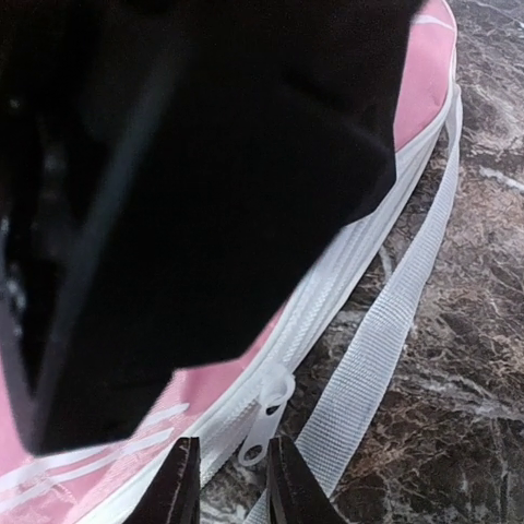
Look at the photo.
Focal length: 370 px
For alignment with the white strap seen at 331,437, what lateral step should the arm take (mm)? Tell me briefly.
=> 30 mm to the right.
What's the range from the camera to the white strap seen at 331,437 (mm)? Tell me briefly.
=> Roughly 105 mm.
